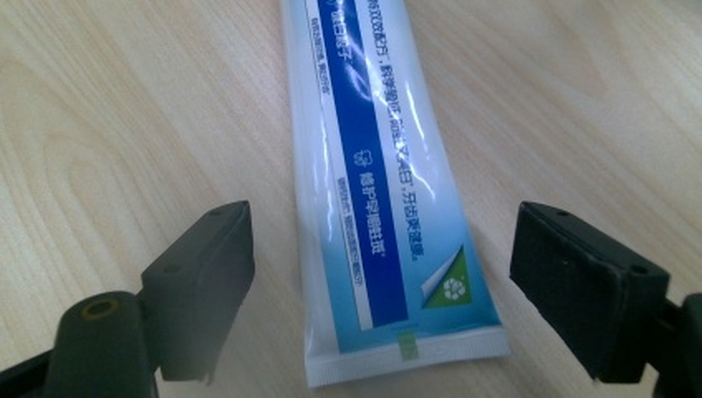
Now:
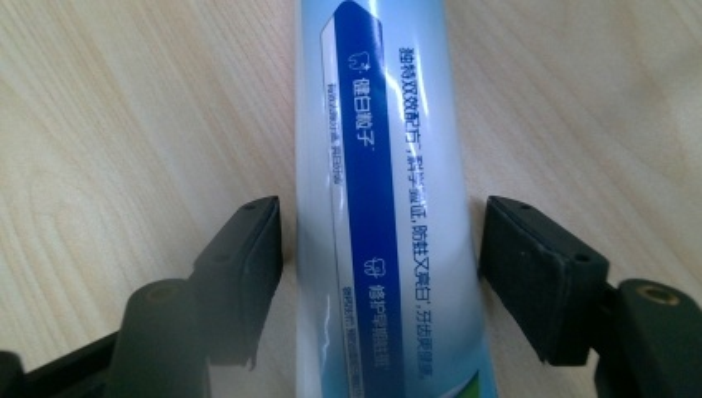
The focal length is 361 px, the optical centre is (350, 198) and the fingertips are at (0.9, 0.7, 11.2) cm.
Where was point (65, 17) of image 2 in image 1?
[80, 11]
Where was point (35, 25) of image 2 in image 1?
[53, 19]
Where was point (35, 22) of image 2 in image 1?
[53, 16]
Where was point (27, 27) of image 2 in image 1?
[44, 20]
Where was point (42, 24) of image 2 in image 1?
[59, 17]
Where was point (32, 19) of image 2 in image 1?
[50, 14]
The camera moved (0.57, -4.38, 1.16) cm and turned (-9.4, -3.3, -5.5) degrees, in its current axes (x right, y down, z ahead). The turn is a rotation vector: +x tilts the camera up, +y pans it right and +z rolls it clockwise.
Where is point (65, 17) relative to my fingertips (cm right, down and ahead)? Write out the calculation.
Same point in image 1: (80, 11)
Lens distortion: small
With the camera's turn undone = (80, 11) rotated by (9.4, 3.3, 5.5) degrees = (107, -89)
Disparity in y = -89 - 17 = -106 px
Pixels from centre = -89 - 198 = -287 px
Depth = (focal length * move down - pixels from centre * move ahead) / disparity = (361 * (-4.38) - (-287) * 1.16) / (-106) = (-1581.18 - (-332.92)) / (-106) = -1248.26 / (-106) = 11.8 cm
Right of the camera = (x - centre x) * depth / focal length = (65 - 350) * 11.8 / 361 = -9.3 cm
Down from the camera = (y - centre y) * depth / focal length = (17 - 198) * 11.8 / 361 = -5.9 cm
Offset = (right, down, depth) - fingertips = (-9.3, -5.9, 11.8) - (0.9, 0.7, 11.2) = (-10.2, -6.6, 0.6) cm
Would closing now pinch that exact spot? no
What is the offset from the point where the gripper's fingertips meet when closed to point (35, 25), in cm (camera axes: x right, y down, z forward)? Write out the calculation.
Same point in image 1: (53, 19)
Lens distortion: small
With the camera's turn undone = (53, 19) rotated by (9.4, 3.3, 5.5) degrees = (79, -81)
Disparity in y = -81 - 25 = -106 px
Pixels from centre = -81 - 198 = -279 px
Depth = (focal length * move down - pixels from centre * move ahead) / disparity = (361 * (-4.38) - (-279) * 1.16) / (-106) = (-1581.18 - (-323.64)) / (-106) = -1257.54 / (-106) = 11.9 cm
Right of the camera = (x - centre x) * depth / focal length = (35 - 350) * 11.9 / 361 = -10.4 cm
Down from the camera = (y - centre y) * depth / focal length = (25 - 198) * 11.9 / 361 = -5.7 cm
Offset = (right, down, depth) - fingertips = (-10.4, -5.7, 11.9) - (0.9, 0.7, 11.2) = (-11.3, -6.4, 0.7) cm
Would closing now pinch that exact spot? no
